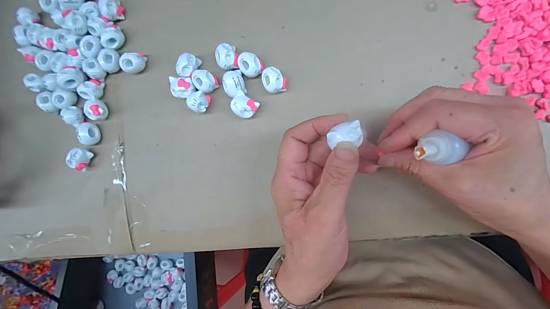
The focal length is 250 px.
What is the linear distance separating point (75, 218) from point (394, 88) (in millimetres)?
385

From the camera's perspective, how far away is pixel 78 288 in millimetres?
497

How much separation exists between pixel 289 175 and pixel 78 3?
1.050 feet

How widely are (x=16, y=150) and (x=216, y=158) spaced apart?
265 mm

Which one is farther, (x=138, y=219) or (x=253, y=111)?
(x=138, y=219)

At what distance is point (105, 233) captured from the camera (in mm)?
298

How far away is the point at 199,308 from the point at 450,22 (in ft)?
1.684

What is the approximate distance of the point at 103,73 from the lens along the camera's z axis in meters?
0.292

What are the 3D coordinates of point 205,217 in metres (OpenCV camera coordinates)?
(-0.076, 0.068, 0.275)

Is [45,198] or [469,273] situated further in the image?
[45,198]

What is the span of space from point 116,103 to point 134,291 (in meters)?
0.451

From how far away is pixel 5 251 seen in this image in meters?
0.326

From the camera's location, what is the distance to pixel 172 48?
29.2cm

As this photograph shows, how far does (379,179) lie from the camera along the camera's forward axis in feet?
0.793

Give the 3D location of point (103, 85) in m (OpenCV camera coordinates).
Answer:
(-0.203, -0.082, 0.299)

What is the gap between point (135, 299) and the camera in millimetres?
553

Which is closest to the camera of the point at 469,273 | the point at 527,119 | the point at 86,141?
the point at 527,119

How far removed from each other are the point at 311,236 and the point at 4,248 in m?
0.405

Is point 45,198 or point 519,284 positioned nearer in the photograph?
point 519,284

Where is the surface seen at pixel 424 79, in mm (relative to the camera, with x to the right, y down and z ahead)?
(141, -71, 240)

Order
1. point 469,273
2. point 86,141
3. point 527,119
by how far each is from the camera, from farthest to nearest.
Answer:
point 86,141, point 469,273, point 527,119

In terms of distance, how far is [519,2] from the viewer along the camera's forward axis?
223 millimetres

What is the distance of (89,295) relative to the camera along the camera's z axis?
53.4cm
